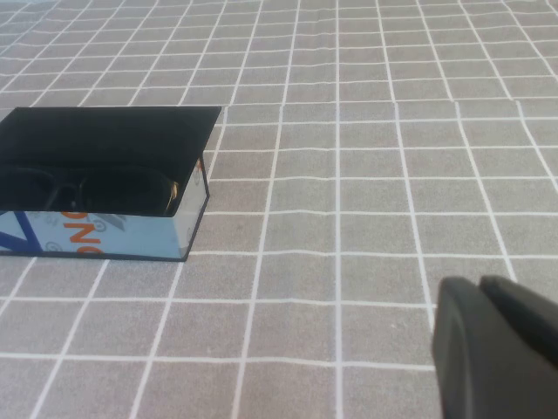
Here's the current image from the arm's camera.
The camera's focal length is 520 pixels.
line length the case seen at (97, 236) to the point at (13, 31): 45.9 cm
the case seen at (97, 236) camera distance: 32.5 cm
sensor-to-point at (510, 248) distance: 32.5 cm
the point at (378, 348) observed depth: 27.3 cm
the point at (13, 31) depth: 65.4 cm
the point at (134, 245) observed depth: 32.4 cm
